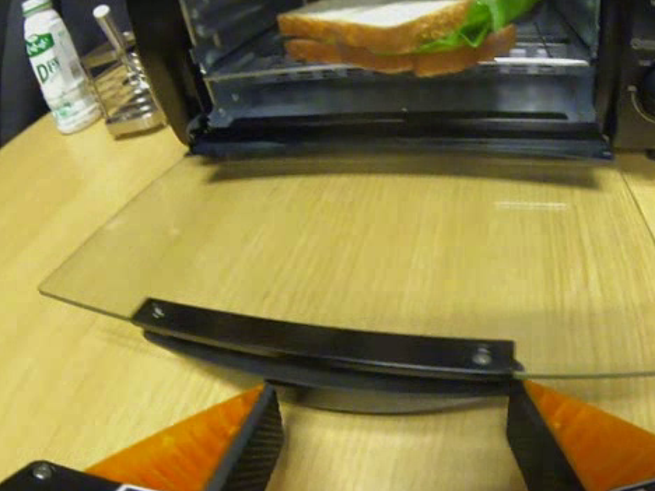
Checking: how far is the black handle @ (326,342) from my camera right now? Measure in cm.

Roughly 16 centimetres.

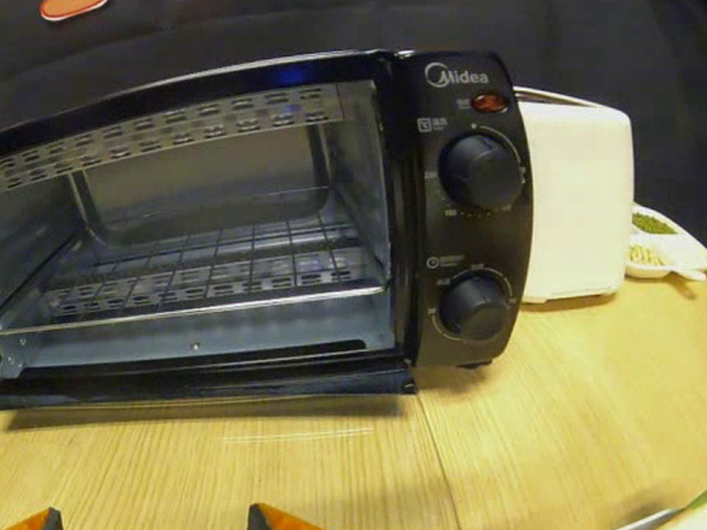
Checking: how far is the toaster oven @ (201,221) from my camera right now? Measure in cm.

Roughly 42 centimetres.

